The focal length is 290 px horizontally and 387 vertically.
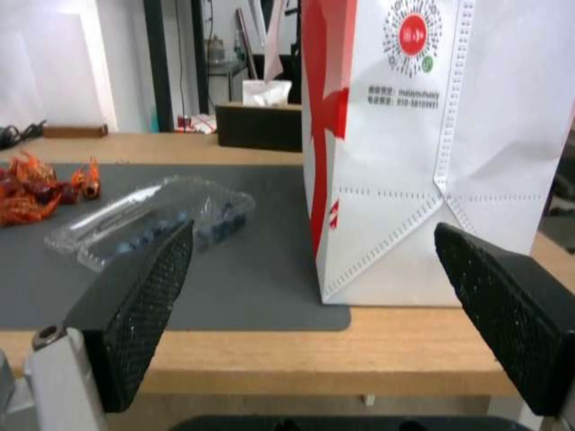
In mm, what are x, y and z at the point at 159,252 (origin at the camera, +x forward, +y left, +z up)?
(94, 42, -9)

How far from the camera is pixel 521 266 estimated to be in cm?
8.6

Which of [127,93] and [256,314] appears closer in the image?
[256,314]

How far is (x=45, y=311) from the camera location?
0.943 ft

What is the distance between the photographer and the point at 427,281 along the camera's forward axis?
0.887 ft

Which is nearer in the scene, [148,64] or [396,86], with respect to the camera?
[396,86]

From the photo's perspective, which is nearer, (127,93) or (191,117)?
(127,93)

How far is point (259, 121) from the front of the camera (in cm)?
70.6

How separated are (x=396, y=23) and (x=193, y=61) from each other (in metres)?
1.31

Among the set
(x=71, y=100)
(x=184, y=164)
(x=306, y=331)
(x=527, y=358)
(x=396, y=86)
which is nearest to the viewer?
(x=527, y=358)

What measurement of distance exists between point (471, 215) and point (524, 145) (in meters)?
0.05

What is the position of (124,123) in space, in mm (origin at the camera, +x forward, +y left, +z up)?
(871, 498, 212)

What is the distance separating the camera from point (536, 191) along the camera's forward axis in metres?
0.23

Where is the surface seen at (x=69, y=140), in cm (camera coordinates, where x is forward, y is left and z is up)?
(76.9, 58.9, 15.3)

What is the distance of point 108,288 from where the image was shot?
0.08m

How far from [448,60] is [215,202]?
336 mm

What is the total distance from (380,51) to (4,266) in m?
0.45

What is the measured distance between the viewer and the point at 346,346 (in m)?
0.26

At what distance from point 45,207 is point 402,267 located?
496mm

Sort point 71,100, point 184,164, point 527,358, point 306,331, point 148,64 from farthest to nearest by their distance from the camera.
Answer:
point 148,64, point 71,100, point 184,164, point 306,331, point 527,358

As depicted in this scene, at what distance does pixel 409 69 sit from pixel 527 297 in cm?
17.3

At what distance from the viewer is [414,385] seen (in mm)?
232

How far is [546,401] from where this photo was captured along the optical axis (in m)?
0.07
